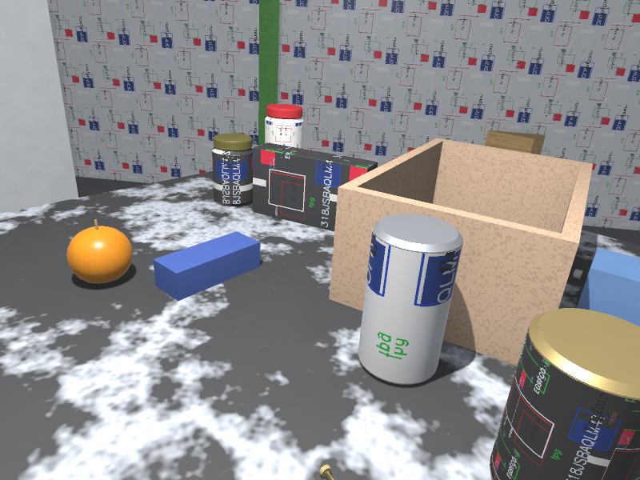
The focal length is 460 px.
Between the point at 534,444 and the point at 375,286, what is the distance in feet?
0.464

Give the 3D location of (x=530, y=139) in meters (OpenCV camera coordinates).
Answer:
(1.210, -0.579, 2.672)

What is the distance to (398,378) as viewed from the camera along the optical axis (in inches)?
14.06

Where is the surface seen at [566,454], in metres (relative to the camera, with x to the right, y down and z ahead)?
(0.125, 0.108, 0.235)

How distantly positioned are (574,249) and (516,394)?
0.137 metres

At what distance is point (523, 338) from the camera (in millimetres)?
383

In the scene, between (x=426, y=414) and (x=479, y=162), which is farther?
(x=479, y=162)

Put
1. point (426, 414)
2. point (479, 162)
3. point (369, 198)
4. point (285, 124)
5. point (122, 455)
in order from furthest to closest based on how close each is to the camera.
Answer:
point (285, 124), point (479, 162), point (369, 198), point (426, 414), point (122, 455)

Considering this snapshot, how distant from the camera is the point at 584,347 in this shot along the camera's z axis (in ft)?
0.779

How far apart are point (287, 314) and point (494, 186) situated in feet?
1.181

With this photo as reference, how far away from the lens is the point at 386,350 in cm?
35.1

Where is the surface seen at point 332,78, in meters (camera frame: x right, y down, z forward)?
(0.075, -0.975, 2.803)

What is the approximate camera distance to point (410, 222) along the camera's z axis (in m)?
0.351

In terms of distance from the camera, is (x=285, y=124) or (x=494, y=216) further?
(x=285, y=124)

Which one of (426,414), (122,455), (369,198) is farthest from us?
(369,198)

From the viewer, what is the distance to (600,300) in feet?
1.446

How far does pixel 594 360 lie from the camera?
0.748 ft

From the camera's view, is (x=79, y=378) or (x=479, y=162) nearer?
(x=79, y=378)

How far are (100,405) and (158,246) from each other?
10.38 inches

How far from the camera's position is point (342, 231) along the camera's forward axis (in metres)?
0.440

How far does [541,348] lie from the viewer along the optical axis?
239 mm

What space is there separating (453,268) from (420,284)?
2.7 cm

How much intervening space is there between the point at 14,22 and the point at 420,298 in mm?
1768
